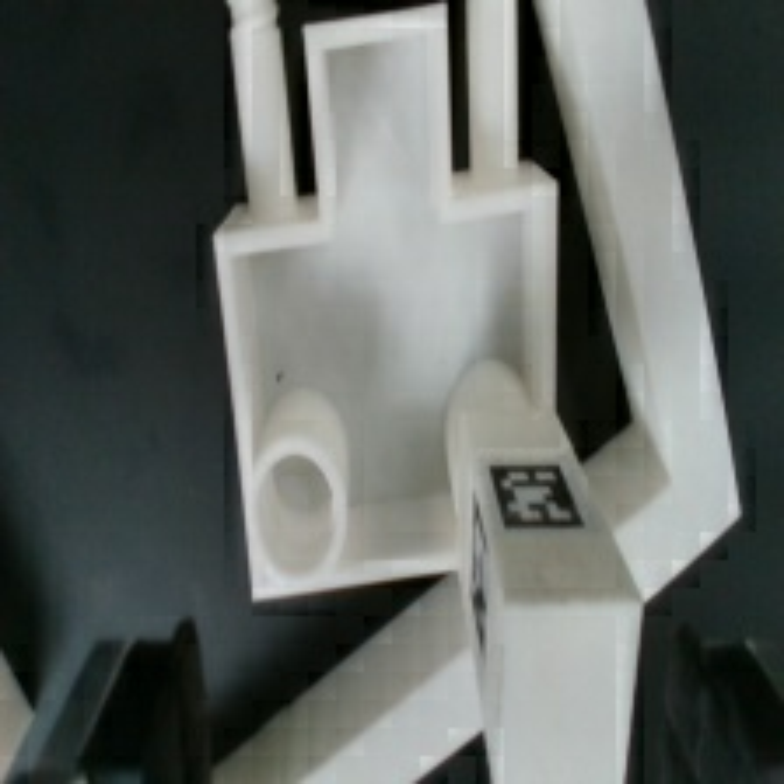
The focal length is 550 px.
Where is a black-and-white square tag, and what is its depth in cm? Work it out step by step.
Location: (530, 495)
Edge pixels: (498, 497), (572, 497)
Size in pixels = 572 - 498 = 74 px
True size ≈ 1.9 cm
Distance = focal length · true size / size in pixels = 550 · 1.9 / 74 = 14.1 cm
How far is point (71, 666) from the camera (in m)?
0.219
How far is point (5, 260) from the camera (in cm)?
18.6
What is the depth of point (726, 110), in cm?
19.0
